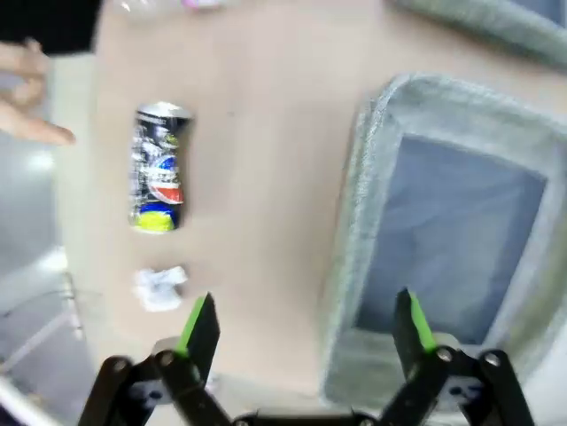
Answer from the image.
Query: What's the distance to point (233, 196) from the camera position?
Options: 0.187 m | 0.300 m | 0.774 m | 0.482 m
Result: 0.300 m
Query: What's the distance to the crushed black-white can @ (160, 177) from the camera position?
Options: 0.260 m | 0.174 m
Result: 0.260 m
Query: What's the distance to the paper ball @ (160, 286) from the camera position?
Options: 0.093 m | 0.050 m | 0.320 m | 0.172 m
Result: 0.320 m
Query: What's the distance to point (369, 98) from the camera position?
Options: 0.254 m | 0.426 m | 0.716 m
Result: 0.254 m
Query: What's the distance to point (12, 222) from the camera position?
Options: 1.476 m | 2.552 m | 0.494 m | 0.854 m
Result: 1.476 m
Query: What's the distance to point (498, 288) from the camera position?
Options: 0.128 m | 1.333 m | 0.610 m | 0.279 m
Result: 0.279 m
